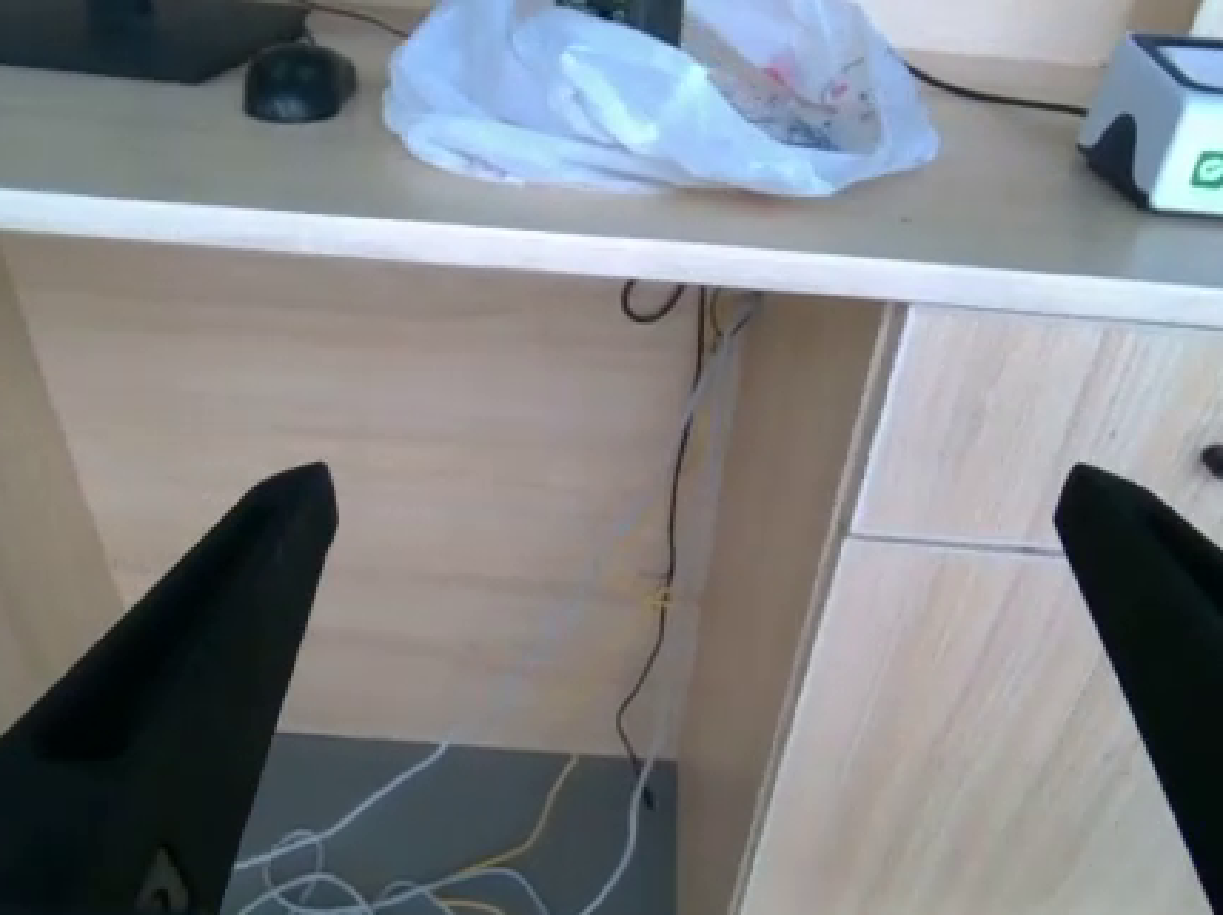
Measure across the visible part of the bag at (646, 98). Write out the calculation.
True size ~ 27.9 cm
Opposite edges: (386, 98), (919, 98)
Apparent size = 919 - 386 = 533 px
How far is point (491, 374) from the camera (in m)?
0.94
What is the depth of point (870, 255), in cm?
39.1
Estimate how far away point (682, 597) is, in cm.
108.5
